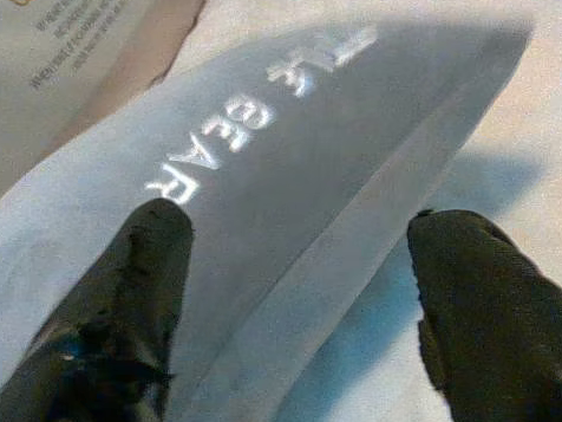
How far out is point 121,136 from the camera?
22.5 cm

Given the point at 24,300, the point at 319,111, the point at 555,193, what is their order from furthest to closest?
the point at 555,193 > the point at 319,111 > the point at 24,300

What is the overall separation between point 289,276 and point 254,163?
0.160 feet

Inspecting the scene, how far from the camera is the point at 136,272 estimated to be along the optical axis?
0.253ft

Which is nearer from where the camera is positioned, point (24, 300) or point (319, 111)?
point (24, 300)

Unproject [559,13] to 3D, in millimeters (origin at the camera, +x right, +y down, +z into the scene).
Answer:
(240, -170, 414)

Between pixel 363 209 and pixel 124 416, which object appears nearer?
pixel 124 416

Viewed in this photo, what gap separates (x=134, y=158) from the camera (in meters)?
0.21

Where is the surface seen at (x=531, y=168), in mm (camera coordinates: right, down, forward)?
(160, -27, 312)

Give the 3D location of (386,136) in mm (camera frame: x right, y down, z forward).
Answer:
(49, -34, 224)

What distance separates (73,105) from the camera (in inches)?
23.59

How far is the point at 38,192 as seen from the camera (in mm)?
223

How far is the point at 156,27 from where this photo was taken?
77.5 centimetres

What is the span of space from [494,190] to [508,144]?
0.04 meters

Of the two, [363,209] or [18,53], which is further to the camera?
[18,53]

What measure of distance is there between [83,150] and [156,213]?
150 millimetres

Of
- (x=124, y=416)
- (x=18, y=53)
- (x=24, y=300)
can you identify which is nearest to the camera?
(x=124, y=416)

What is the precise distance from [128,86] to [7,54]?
16.7 centimetres

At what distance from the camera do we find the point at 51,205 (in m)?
0.21

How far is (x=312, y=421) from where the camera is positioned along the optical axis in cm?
26.1

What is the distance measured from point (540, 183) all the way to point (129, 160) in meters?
0.24

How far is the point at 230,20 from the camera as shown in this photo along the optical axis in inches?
30.38
